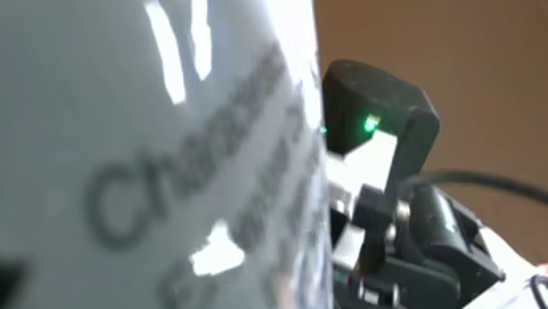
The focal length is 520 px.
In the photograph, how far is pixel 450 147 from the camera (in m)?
0.990

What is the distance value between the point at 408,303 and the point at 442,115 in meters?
0.746

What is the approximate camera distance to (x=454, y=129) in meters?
0.981

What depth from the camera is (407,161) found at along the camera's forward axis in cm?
28.8

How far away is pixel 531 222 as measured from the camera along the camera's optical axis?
33.22 inches

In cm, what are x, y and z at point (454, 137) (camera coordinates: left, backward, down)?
(-34.5, -98.3, -3.3)

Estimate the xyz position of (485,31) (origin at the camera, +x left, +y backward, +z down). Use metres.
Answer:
(-0.387, -0.932, -0.227)

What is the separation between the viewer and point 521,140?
37.25 inches

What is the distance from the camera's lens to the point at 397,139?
27.3 cm

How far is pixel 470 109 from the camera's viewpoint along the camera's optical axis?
0.964 meters

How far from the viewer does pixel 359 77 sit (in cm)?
27.7

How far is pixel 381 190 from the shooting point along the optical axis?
19.1 centimetres

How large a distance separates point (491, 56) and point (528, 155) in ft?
0.638

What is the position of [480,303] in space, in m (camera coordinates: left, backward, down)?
(-0.127, -0.321, 0.091)
